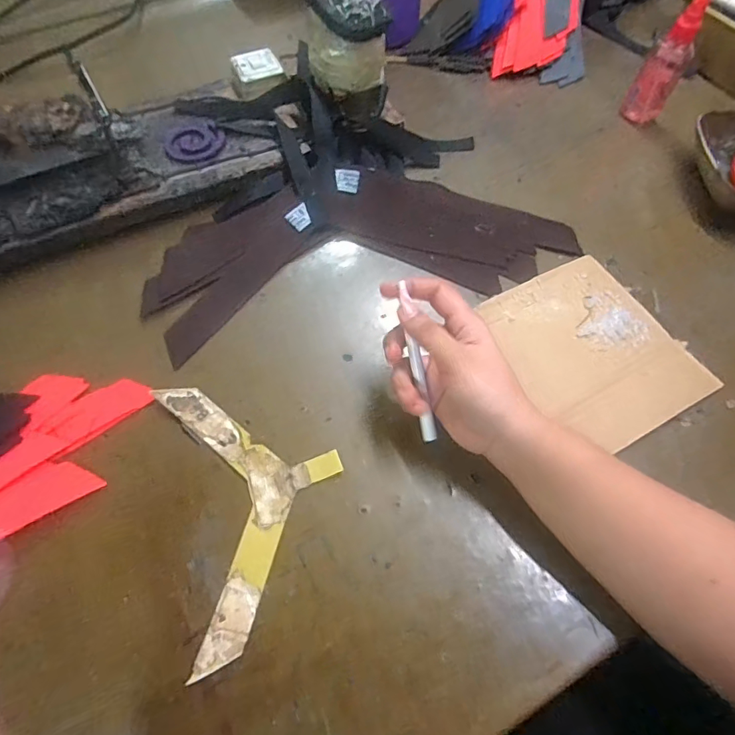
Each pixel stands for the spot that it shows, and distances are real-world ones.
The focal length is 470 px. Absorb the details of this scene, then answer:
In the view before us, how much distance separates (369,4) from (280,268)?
0.789ft

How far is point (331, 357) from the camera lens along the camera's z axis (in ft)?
1.288

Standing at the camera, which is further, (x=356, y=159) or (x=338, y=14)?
(x=356, y=159)

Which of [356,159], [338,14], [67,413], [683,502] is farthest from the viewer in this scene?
[356,159]

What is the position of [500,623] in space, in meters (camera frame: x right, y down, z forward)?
(0.087, 0.167, 0.305)

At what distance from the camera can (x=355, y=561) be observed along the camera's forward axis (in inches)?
12.61

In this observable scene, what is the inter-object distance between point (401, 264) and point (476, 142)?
19.6 cm

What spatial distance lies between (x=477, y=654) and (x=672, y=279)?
0.370 m

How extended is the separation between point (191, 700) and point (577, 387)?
351 mm

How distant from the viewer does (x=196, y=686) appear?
28.5 centimetres

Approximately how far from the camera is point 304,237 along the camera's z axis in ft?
1.451

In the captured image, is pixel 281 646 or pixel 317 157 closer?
pixel 281 646

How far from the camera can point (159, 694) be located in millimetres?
284

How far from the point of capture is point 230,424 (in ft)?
1.189

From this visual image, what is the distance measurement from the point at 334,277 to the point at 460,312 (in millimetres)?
146

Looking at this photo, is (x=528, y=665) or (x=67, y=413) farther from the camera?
(x=67, y=413)

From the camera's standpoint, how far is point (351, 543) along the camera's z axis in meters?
0.325

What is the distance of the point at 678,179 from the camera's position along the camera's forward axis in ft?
1.669

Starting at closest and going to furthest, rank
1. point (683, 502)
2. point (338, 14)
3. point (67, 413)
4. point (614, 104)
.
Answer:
1. point (683, 502)
2. point (67, 413)
3. point (338, 14)
4. point (614, 104)

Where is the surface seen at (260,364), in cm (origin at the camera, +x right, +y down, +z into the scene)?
(-9.0, -0.3, 39.1)

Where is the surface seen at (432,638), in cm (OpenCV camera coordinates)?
(4.2, 17.5, 30.2)

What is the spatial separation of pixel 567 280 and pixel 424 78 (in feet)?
1.086

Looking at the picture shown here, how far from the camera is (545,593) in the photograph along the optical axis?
0.313 meters
